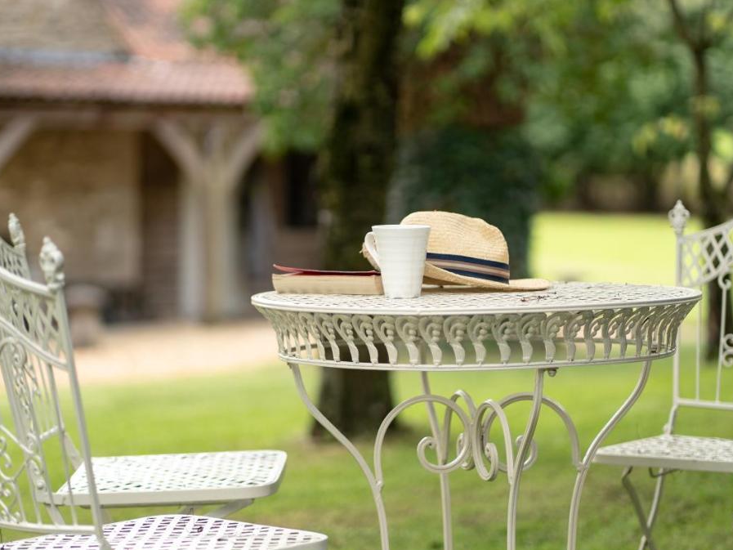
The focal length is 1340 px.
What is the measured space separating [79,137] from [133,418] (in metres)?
6.43

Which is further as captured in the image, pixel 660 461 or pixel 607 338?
pixel 660 461

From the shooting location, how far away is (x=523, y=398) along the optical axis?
3.13 meters

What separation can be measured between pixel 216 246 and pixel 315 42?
10.3 feet

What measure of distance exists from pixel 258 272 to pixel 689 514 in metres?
11.0

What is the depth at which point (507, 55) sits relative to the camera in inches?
480

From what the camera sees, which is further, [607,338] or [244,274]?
[244,274]

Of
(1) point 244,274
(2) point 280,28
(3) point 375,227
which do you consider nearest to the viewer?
(3) point 375,227

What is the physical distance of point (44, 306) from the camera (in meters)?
2.27

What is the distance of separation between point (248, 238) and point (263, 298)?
1302 cm

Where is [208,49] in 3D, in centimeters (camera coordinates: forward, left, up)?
(1450, 169, 242)

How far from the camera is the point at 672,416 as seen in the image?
154 inches

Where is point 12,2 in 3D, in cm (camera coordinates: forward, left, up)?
(1398, 365, 281)

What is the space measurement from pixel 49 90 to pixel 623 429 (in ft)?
25.3

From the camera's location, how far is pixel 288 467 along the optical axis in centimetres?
662

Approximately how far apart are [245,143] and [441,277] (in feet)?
38.9

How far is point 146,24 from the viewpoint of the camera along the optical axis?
49.2 ft

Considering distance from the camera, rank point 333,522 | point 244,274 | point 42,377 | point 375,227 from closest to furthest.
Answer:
1. point 42,377
2. point 375,227
3. point 333,522
4. point 244,274

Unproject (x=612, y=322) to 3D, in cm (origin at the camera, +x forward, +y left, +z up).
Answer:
(276, -51, -10)

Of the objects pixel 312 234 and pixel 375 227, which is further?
pixel 312 234

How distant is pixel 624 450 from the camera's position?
345 cm

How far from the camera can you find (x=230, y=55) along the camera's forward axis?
13.4 meters

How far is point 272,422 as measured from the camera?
333 inches
